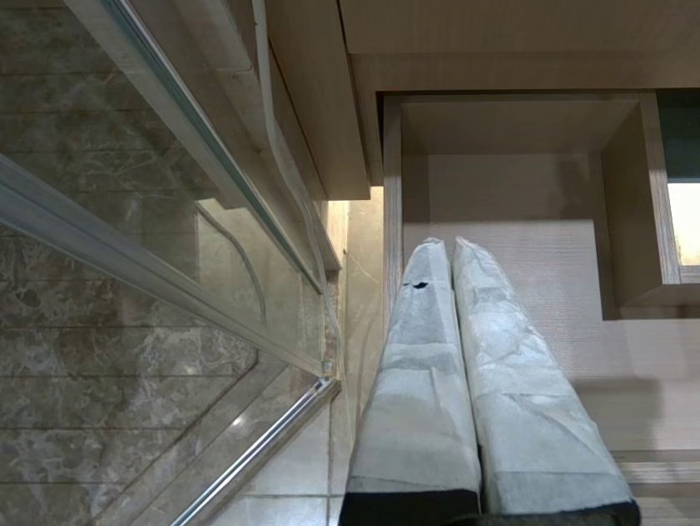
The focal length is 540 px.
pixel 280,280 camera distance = 61.8cm
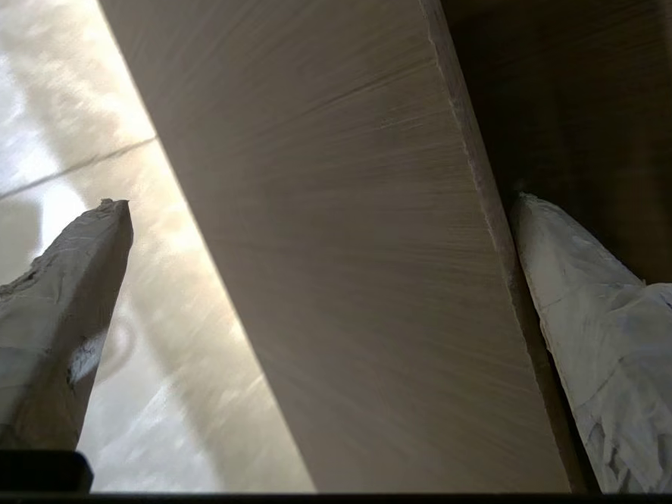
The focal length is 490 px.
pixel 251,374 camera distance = 53.0cm
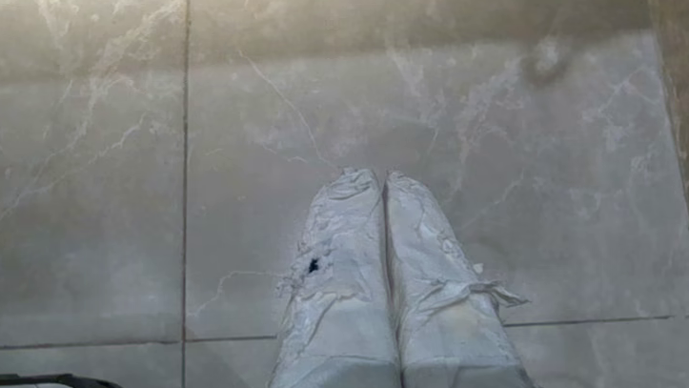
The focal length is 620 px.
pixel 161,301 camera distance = 66.5cm
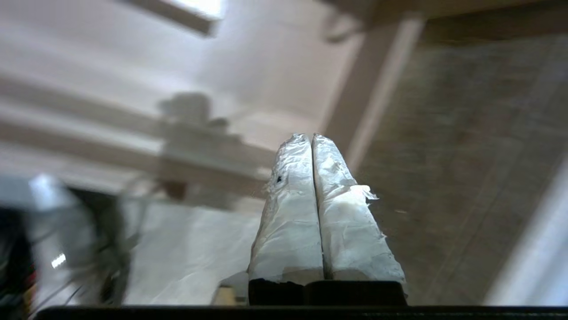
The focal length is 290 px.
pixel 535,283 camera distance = 34.6cm
